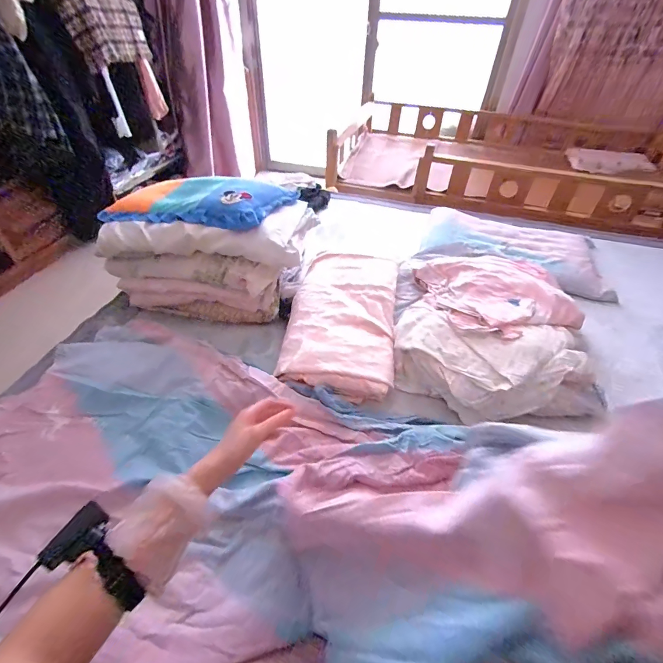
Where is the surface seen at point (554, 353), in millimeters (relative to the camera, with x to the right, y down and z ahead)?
(520, 52, 829)

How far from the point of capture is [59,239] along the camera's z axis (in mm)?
2006

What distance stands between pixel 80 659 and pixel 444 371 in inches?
28.71

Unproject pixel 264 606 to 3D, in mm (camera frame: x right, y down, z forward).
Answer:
(-110, 446, 578)

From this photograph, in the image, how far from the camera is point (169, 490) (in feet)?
1.436

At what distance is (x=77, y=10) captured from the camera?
1.517 meters

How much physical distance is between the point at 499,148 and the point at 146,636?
9.455 ft

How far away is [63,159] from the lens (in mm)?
1763

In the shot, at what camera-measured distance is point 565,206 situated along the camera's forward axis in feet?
5.412

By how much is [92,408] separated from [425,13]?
268.5cm

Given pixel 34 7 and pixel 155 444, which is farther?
pixel 34 7

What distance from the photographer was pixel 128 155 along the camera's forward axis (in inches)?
80.52

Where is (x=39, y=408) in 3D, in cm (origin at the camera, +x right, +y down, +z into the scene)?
(-65.9, 17.3, 80.4)

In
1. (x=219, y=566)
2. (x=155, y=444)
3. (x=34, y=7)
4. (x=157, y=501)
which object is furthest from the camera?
(x=34, y=7)

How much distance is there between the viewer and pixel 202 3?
2063mm

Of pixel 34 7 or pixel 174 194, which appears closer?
pixel 174 194

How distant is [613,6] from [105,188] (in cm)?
283.7

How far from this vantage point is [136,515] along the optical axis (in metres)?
0.417

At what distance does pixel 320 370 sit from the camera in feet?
2.793

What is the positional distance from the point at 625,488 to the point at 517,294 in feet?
2.251

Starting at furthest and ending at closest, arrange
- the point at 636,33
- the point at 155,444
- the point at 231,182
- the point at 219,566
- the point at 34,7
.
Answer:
the point at 636,33, the point at 34,7, the point at 231,182, the point at 155,444, the point at 219,566

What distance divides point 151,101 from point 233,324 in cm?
179.5

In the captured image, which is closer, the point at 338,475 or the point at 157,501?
the point at 157,501
